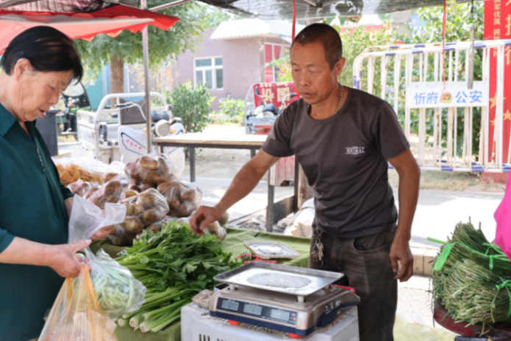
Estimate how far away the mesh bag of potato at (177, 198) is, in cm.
351.2
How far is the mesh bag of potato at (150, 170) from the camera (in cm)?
368.9
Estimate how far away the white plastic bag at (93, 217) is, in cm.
185.2
